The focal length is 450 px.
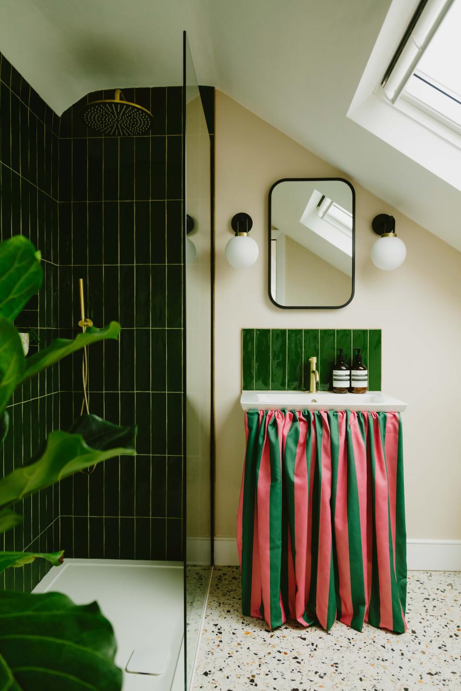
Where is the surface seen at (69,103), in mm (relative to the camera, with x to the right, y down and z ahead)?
(-845, -1272, 2352)

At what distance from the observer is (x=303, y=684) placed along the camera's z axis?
159cm

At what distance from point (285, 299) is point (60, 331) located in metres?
1.22

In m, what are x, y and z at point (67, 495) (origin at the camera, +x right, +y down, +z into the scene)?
(-0.89, 0.82, 2.45)

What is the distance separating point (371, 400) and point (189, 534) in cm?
111

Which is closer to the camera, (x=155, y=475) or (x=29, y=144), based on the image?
(x=29, y=144)

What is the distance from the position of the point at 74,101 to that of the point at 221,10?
1043 millimetres

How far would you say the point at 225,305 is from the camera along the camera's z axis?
2416 mm

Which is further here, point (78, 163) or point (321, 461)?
point (78, 163)

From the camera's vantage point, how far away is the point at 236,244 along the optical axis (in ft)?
7.28

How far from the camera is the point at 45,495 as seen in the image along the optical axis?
2283 mm

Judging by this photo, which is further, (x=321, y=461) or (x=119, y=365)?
(x=119, y=365)

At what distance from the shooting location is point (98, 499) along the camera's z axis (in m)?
2.43

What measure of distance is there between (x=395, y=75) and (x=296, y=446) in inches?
59.6

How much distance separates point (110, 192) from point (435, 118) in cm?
158

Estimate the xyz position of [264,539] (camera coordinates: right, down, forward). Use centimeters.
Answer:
(14, 82, 188)

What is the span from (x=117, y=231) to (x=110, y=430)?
79.9 inches

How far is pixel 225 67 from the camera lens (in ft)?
6.88

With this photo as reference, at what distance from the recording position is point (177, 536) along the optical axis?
2.42 meters

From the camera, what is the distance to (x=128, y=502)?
7.95ft

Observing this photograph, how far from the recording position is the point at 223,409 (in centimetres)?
244
